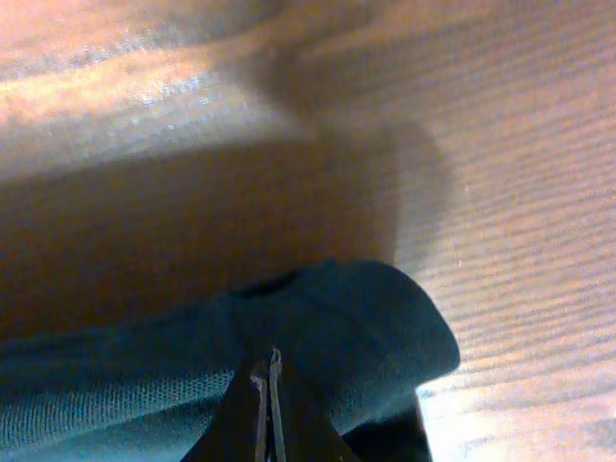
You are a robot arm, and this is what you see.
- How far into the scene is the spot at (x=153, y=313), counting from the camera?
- The camera is 6.6 in from the spot at (x=153, y=313).
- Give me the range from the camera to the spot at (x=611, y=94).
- Roughly 5.9 in.
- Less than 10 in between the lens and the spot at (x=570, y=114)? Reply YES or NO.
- YES
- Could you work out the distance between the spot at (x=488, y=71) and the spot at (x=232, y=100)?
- That's roughly 3.4 in.
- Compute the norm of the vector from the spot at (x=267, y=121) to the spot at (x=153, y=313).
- Roughly 3.6 in in a straight line.
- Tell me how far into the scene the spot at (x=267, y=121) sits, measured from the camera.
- The spot at (x=267, y=121) sits about 5.7 in away.
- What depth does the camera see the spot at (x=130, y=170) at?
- It's roughly 5.8 in from the lens.
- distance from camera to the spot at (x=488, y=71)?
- The depth is 5.6 in.
